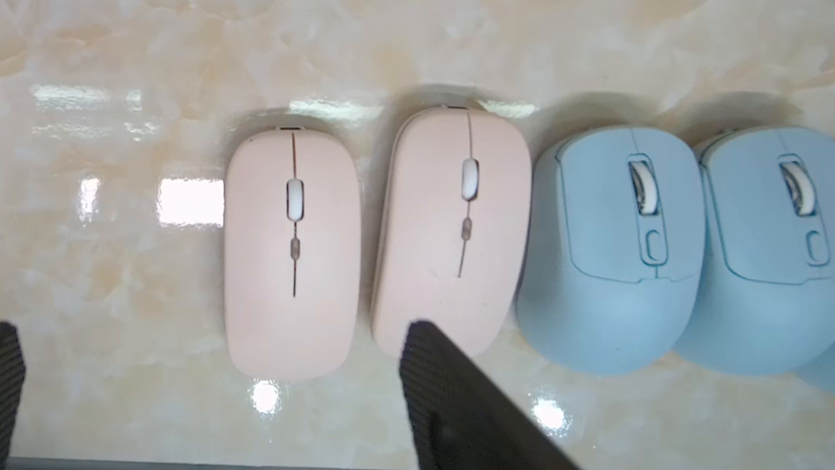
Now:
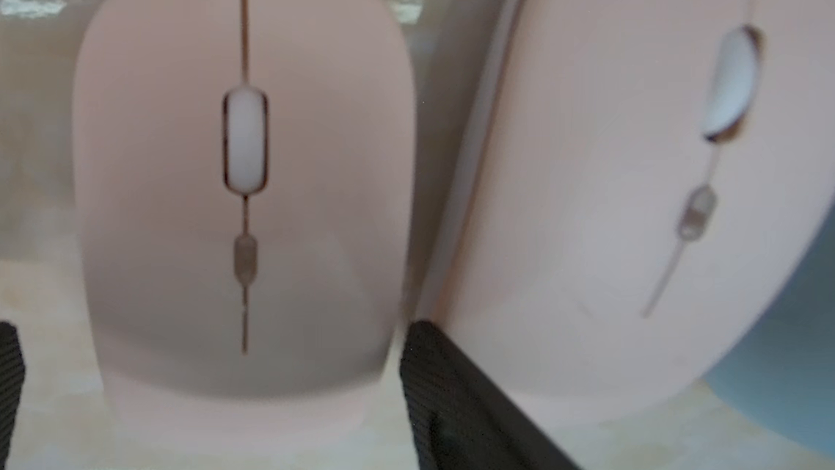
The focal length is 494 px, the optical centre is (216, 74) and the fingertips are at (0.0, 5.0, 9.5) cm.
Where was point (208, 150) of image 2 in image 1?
[280, 204]
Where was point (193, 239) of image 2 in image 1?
[272, 242]
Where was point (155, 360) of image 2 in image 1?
[254, 302]
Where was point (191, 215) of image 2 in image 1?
[273, 230]
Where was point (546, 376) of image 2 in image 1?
[426, 311]
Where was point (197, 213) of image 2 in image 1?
[275, 230]
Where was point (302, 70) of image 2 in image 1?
[316, 173]
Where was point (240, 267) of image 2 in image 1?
[293, 252]
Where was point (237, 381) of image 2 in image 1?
[291, 312]
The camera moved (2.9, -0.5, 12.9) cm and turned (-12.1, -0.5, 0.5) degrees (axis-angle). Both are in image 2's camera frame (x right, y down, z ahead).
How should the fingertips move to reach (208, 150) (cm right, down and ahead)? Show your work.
Same point in image 1: (280, 204)
Lens distortion: small
With the camera's turn undone = (280, 204) rotated by (12.1, 0.5, -0.5) degrees = (283, 96)
Disparity in x = 283 - 208 = 75 px
Pixels from centre = 283 - 216 = 67 px
Depth = (focal length * move right - pixels from centre * move ahead) / disparity = (494 * 2.9 - 67 * 12.9) / 75 = (1432.6 - 864.3) / 75 = 568.3 / 75 = 7.6 cm
Right of the camera = (x - centre x) * depth / focal length = (208 - 216) * 7.6 / 494 = -0.1 cm
Down from the camera = (y - centre y) * depth / focal length = (150 - 74) * 7.6 / 494 = 1.2 cm
From the fingertips = (right, down, depth) - fingertips = (-0.1, 1.2, 7.6) - (0.0, 5.0, 9.5) = (-0.1, -3.8, -1.9) cm
If I closed now, would that point be between the fingertips? no
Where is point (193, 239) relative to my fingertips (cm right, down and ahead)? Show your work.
Same point in image 1: (272, 242)
Lens distortion: small, but non-square pixels can throw off triangulation
Estimated depth ≈ 8.1 cm
Right of the camera ≈ -0.4 cm
Down from the camera ≈ 2.5 cm
From the fingertips = (right, down, depth) - fingertips = (-0.4, 2.5, 8.1) - (0.0, 5.0, 9.5) = (-0.4, -2.5, -1.4) cm
If I closed now, would that point be between the fingertips? no
